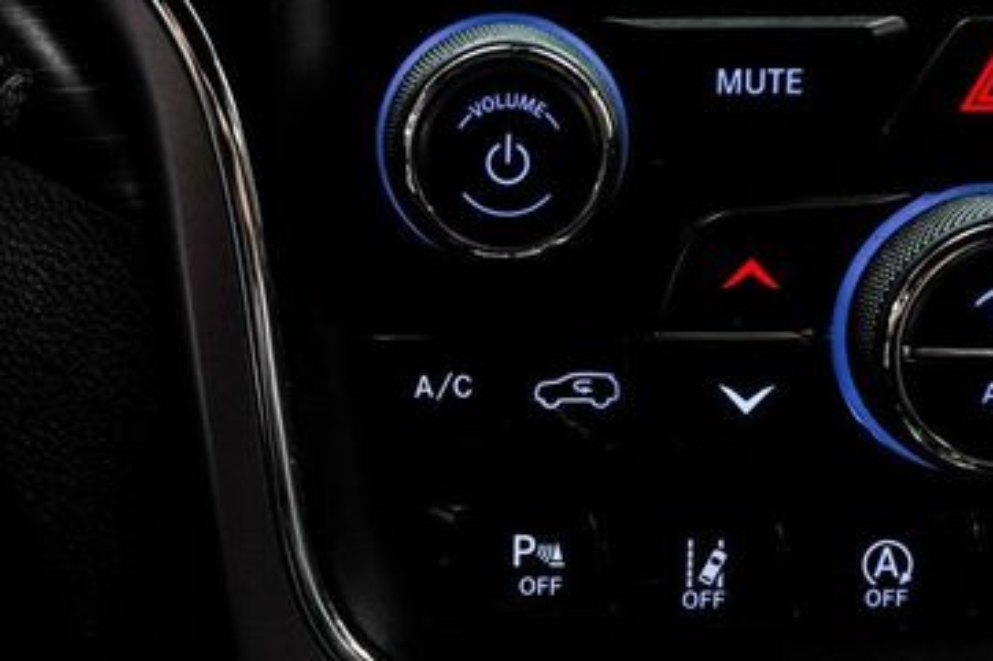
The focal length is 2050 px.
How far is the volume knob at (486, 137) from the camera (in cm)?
32.0
